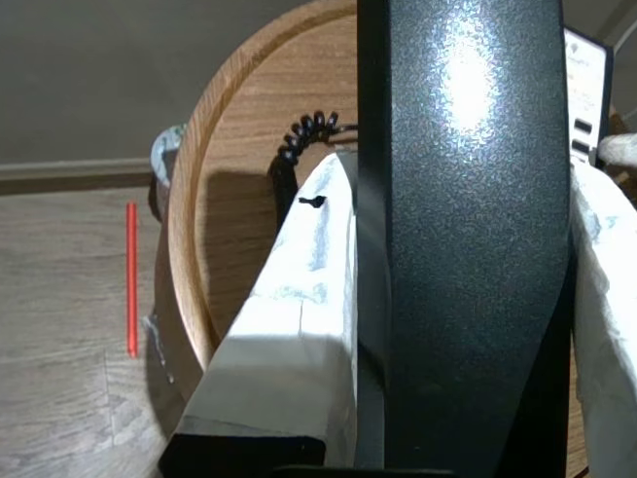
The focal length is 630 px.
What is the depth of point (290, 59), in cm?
45.1
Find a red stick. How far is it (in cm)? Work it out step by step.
Pixel: (131, 207)
Edges: (132, 202), (132, 357)
Apparent span = 357 − 202 = 155 px
True span ≈ 24.1 cm
Depth = focal length × true span / apparent span = 630 × 24.1 / 155 = 98.0 cm
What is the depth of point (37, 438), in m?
0.79
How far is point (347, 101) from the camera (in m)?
0.46
